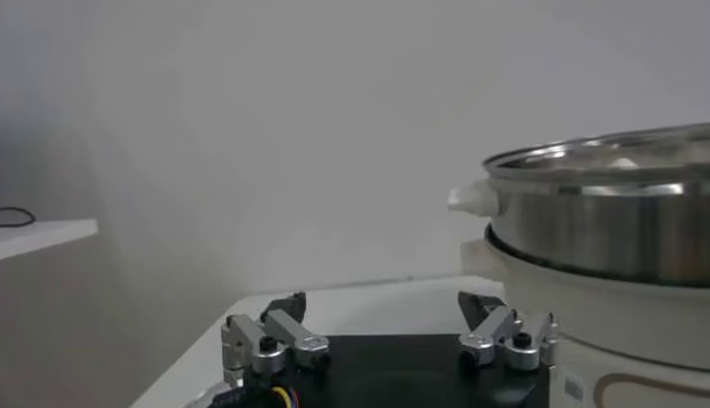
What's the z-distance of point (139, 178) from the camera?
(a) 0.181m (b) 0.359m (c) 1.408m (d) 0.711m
(d) 0.711m
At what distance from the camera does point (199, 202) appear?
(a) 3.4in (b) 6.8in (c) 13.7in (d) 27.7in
(d) 27.7in
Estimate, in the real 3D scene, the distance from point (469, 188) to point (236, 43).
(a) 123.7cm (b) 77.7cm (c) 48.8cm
(c) 48.8cm
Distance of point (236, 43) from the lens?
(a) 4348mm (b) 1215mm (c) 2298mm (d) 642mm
(d) 642mm
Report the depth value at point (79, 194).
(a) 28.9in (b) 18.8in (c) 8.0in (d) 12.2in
(a) 28.9in
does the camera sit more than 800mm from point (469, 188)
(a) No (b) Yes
(a) No
